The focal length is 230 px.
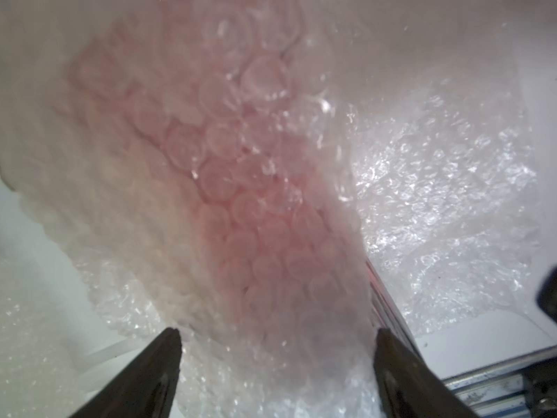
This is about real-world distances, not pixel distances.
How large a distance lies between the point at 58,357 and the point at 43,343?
0.018 meters

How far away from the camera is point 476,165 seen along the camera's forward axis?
164 millimetres

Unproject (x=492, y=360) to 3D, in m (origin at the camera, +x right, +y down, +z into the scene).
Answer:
(0.207, 0.137, 0.226)

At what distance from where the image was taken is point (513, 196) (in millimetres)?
173

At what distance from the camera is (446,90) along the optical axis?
0.488ft

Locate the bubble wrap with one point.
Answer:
(252,181)

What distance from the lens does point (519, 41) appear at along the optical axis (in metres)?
0.141

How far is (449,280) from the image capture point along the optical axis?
0.195 metres

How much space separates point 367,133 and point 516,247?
15.4 centimetres

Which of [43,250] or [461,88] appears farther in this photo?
[43,250]

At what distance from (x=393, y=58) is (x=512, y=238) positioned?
0.534ft

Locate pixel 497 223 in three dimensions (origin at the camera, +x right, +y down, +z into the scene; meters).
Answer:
(0.169, 0.010, 0.179)

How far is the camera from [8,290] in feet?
0.605

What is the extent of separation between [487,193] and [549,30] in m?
0.096

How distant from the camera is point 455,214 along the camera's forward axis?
17.6 centimetres

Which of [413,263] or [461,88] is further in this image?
[413,263]

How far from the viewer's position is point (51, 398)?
0.224 meters

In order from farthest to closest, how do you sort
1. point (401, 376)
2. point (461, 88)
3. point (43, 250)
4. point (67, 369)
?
point (67, 369) > point (43, 250) > point (461, 88) > point (401, 376)
